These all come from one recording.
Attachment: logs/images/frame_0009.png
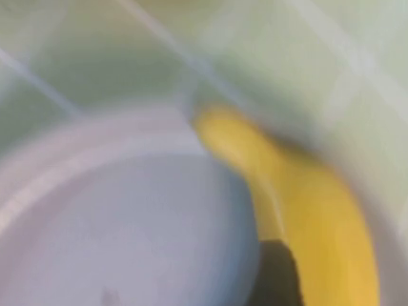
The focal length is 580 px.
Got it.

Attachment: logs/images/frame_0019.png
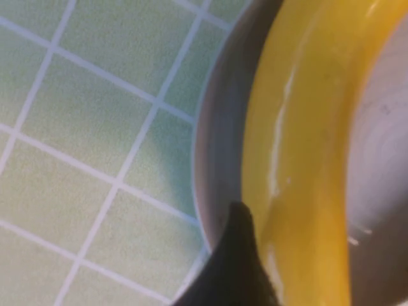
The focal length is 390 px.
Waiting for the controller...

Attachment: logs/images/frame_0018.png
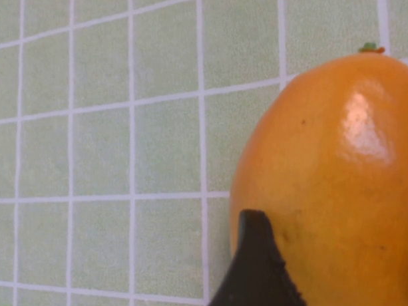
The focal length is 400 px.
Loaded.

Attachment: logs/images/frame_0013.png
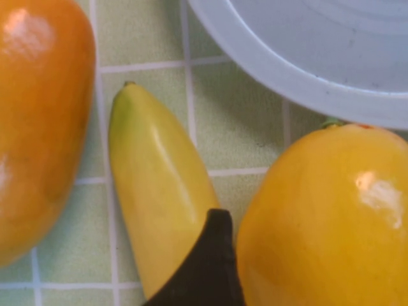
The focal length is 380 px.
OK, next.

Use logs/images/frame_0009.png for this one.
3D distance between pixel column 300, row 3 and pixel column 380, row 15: 3 cm
